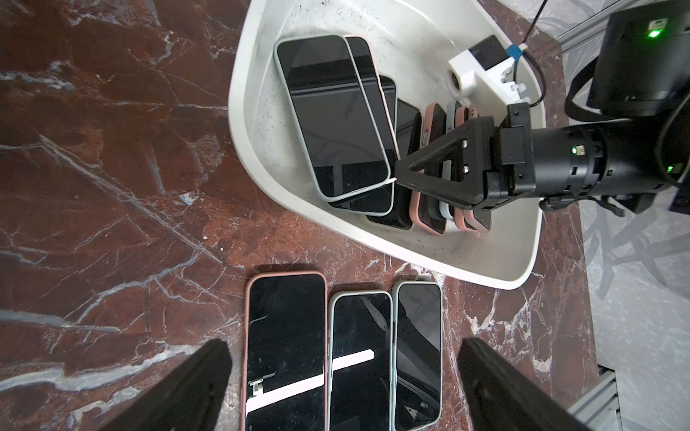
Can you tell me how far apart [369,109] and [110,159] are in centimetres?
21.4

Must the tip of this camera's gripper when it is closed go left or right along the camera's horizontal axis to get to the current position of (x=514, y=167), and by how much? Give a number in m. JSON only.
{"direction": "right", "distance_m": 0.125}

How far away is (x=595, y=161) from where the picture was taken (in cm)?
18.8

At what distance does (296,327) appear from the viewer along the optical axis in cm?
21.9

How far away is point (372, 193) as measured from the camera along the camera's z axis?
0.243 m

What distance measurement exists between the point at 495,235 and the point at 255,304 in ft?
1.012

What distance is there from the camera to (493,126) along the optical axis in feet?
0.655

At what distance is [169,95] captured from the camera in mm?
197

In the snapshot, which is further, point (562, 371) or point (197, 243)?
point (562, 371)

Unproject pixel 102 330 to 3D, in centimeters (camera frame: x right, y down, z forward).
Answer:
(-16.7, 7.6, 16.7)

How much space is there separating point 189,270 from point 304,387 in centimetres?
13.9

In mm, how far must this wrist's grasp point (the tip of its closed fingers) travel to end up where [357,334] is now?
165

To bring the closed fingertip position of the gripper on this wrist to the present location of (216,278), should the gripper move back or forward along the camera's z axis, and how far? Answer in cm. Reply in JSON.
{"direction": "forward", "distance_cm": 10.6}

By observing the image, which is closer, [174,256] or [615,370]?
[174,256]

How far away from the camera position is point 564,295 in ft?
1.544

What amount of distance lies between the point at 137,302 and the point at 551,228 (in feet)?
2.067

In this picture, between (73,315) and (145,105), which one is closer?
(73,315)

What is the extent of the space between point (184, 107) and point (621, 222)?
81.8 centimetres

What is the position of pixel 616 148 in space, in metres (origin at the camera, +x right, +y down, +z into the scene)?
(0.204, -0.046, 0.180)

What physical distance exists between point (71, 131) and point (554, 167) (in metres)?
0.357

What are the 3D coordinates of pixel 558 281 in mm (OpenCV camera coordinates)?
(414, 121, 465)

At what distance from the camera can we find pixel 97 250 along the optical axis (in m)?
0.169

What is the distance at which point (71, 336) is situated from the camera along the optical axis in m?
0.160

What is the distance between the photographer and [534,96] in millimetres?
325

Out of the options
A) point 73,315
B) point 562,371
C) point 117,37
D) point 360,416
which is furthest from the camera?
point 562,371

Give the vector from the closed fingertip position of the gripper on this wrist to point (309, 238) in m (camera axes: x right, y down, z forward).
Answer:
(-0.034, -0.028, 0.147)

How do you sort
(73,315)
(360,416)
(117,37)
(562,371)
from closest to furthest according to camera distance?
(73,315), (117,37), (360,416), (562,371)
